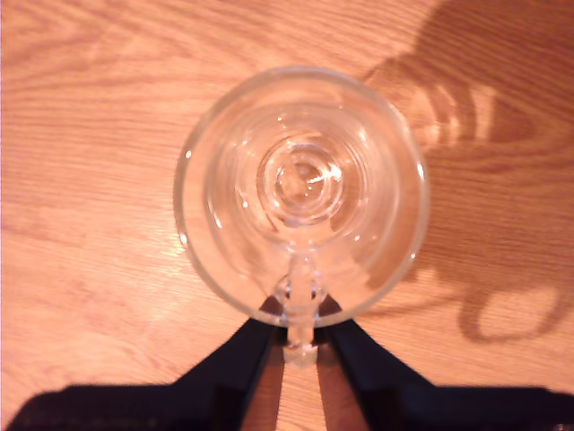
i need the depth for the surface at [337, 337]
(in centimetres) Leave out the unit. 9.8
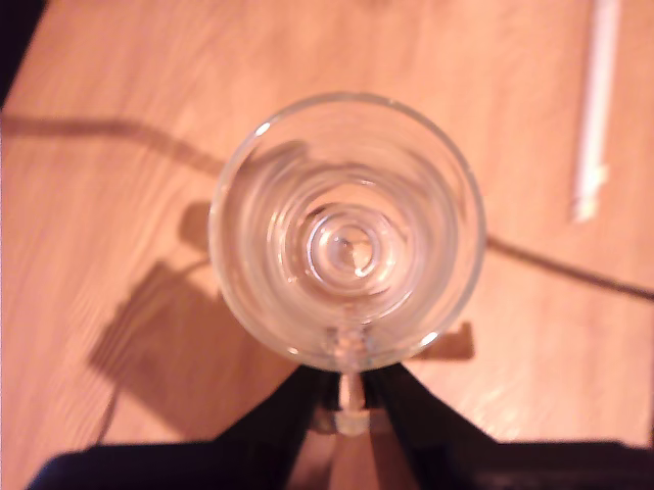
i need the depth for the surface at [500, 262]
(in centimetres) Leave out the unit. 26.2
